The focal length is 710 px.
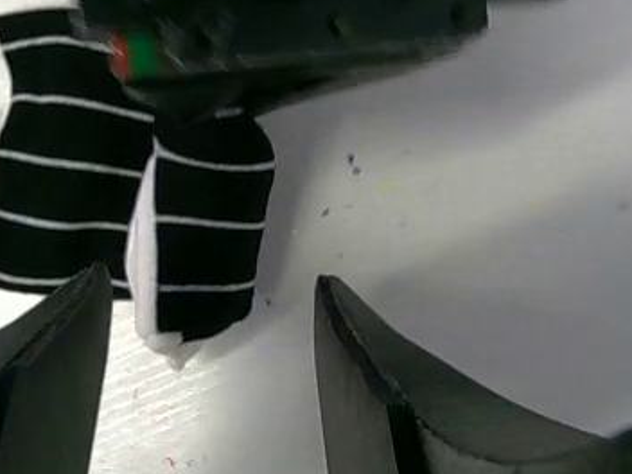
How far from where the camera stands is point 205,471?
0.21 metres

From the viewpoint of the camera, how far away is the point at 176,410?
0.21 m

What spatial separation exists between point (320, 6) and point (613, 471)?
0.256ft

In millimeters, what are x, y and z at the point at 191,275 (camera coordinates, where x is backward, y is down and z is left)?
(-178, 10, 32)

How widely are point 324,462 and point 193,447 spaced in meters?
0.04

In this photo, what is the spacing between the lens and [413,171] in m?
0.21

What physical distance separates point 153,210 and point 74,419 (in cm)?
7.1

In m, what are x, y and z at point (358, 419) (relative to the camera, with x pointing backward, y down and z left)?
(-0.101, 0.026, -0.006)

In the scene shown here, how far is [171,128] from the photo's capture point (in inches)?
7.24

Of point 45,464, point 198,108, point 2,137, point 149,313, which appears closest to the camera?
point 45,464

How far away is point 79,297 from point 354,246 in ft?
0.33

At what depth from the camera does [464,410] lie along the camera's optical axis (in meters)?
0.08

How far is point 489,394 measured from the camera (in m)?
0.09

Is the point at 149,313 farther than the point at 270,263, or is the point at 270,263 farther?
the point at 270,263

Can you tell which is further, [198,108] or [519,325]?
[519,325]

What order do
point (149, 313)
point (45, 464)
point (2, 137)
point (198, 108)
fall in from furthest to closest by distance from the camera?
point (2, 137), point (149, 313), point (198, 108), point (45, 464)

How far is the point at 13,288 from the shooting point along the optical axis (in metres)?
0.19

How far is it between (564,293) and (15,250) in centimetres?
15.5

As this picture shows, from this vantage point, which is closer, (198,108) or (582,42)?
(198,108)

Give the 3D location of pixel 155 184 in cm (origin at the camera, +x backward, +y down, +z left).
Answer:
(-17.8, -1.4, 4.1)

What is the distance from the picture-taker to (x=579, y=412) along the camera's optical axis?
20.5 centimetres

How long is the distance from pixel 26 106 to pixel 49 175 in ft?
0.07

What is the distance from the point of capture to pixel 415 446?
0.07 metres
